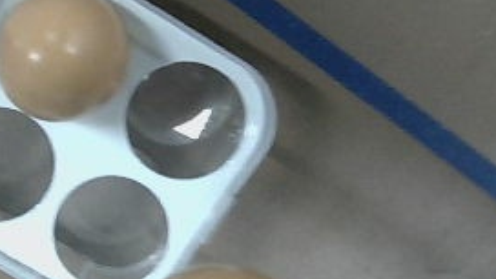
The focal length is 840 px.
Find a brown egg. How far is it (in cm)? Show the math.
Pixel: (61, 50)
Edges: (0, 82), (121, 22)
Span in the image = sqrt((121 - 0)^2 + (82 - 22)^2) = 135 px
Actual span: about 4.2 cm
Depth = focal length * actual span / span in the image = 840 * 4.2 / 135 = 26.1 cm
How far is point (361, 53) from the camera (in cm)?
30.8
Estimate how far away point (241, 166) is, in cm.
28.7
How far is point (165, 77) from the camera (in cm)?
29.3
